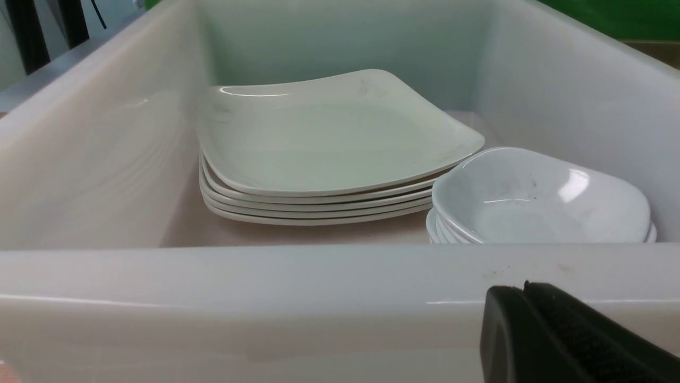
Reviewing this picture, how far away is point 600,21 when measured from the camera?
59.3cm

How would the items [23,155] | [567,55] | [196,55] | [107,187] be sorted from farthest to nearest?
[196,55]
[567,55]
[107,187]
[23,155]

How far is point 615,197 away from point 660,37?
1.323 ft

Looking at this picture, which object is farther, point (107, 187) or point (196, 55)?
point (196, 55)

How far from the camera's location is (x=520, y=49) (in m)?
0.499

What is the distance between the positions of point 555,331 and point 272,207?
0.283 metres

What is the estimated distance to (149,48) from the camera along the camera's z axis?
0.390 metres

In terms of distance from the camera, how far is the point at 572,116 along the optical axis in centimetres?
40.8

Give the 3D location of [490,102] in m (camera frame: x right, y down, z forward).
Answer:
(0.177, -0.113, 0.574)

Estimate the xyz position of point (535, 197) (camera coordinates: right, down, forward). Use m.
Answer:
(0.145, 0.000, 0.359)

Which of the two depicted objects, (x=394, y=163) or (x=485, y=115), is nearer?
(x=394, y=163)

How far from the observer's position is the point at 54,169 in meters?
0.254

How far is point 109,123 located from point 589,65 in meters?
0.363

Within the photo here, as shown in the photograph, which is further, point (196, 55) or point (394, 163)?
point (196, 55)

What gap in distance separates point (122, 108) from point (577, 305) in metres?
0.322

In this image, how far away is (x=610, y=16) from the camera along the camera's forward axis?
590mm

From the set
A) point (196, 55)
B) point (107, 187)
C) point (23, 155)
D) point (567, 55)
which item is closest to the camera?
point (23, 155)

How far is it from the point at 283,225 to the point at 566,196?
0.211 meters

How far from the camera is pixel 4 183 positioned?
21.6cm

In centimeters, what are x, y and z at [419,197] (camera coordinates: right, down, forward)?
(6.3, 0.0, 38.6)

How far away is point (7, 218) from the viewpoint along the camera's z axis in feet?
0.711

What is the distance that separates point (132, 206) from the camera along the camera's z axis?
345 mm

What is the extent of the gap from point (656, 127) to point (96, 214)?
0.360 metres
